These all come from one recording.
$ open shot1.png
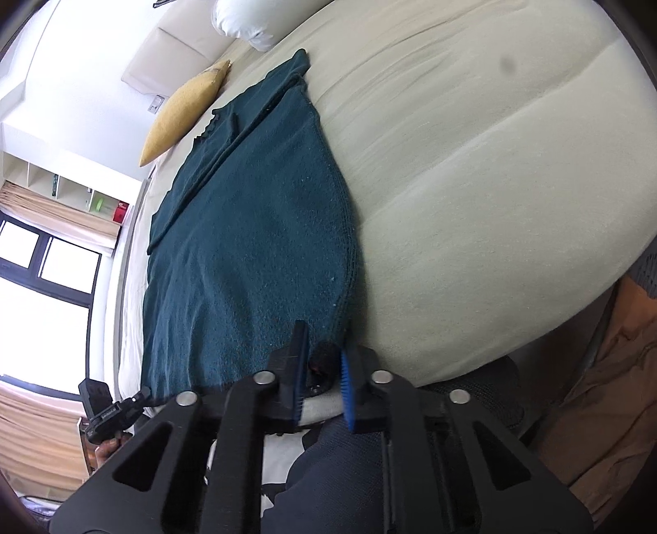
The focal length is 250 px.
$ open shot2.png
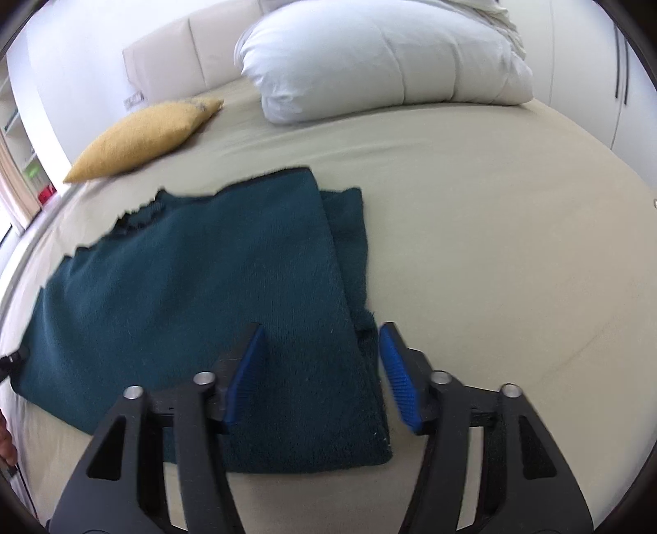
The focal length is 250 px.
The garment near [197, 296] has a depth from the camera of 0.161 m.
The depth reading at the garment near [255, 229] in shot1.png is 0.232 m.
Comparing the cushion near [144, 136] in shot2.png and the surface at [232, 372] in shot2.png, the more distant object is the cushion near [144, 136] in shot2.png.
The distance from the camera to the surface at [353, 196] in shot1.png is 0.170 m.
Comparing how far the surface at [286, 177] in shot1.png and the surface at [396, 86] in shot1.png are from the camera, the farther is the surface at [286, 177] in shot1.png.
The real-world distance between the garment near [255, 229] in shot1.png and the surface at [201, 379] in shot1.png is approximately 0.163 m.
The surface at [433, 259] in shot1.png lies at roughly 0.124 m from the camera.
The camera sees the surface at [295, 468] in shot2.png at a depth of 0.089 m.
